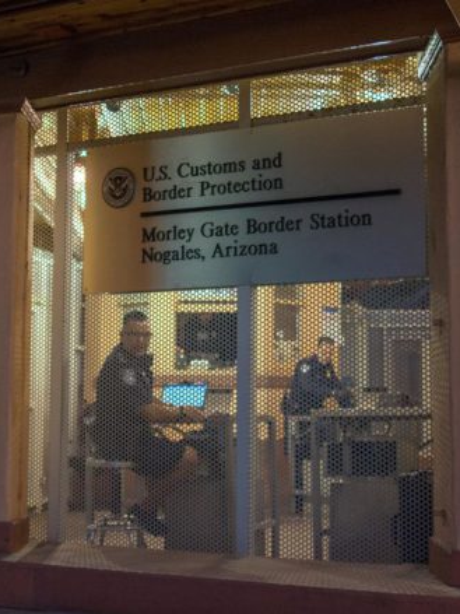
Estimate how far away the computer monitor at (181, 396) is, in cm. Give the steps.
Edges: (161, 394), (206, 395)
Real size ≈ 27.8 cm
Size in pixels = √((206 - 161)² + (395 - 394)²) = 45 px
Focal length ≈ 950 px
Distance from the camera = focal length · real size / size in pixels = 950 · 27.8 / 45 = 586.9 cm
